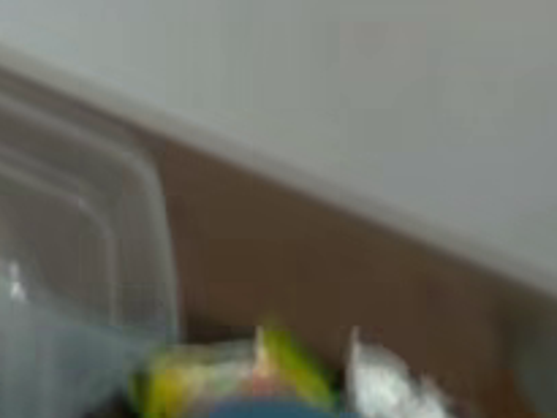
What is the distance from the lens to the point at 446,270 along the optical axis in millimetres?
790

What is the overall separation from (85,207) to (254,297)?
0.187 m

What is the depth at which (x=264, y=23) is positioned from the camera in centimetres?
65.2

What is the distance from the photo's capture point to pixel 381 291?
0.686m

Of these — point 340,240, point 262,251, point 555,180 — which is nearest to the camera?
point 262,251

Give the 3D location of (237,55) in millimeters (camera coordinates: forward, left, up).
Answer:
(663, 32, 115)

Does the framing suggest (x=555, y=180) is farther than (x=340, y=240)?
Yes

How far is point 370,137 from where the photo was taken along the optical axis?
29.40 inches

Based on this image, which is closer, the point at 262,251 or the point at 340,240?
the point at 262,251

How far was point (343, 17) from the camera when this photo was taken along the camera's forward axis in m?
0.668

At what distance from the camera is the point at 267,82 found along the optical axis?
27.01 inches

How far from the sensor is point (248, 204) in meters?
0.665

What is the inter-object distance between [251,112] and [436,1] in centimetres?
15.7

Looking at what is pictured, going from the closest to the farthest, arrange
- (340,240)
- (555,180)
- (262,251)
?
(262,251), (340,240), (555,180)

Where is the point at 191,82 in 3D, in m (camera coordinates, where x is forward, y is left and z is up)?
(0.667, 0.067, 0.096)

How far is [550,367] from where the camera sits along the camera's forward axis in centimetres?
69.5

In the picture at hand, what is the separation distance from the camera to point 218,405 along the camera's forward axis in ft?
1.269

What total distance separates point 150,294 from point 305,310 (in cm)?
27.2

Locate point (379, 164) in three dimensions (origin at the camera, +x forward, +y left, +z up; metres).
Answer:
(0.769, -0.079, 0.038)

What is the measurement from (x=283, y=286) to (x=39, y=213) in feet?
0.759

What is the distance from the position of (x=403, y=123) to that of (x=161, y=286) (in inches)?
17.53

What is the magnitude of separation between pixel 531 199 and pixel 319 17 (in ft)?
0.950
